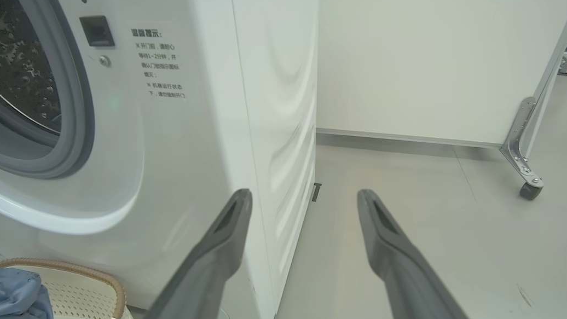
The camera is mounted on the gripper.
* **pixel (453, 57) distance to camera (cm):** 72.3
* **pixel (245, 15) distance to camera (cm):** 21.8
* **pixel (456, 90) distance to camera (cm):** 76.8
